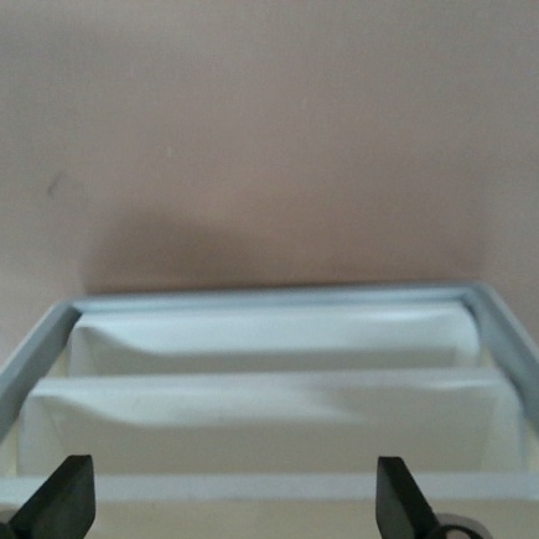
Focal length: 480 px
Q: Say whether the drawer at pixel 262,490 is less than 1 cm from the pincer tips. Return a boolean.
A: false
